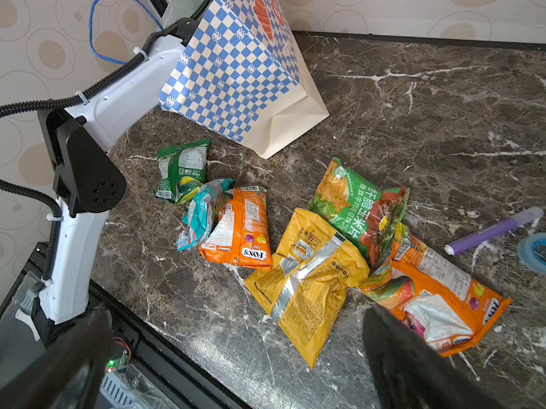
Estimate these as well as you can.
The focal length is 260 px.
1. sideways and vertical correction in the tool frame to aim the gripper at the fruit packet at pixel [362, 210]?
The gripper should go 19.8 centimeters right and 14.9 centimeters down.
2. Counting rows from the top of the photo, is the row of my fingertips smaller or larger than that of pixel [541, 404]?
The row number is smaller for the fingertips.
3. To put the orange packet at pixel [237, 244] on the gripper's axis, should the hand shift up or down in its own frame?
You'd move down.
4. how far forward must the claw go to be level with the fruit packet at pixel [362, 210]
Roughly 29.1 centimeters ahead of the tips.
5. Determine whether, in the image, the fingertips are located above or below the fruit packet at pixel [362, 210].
In the image, the fingertips are below the fruit packet at pixel [362, 210].
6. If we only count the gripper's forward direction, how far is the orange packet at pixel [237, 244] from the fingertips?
That'd be 29.8 centimeters.
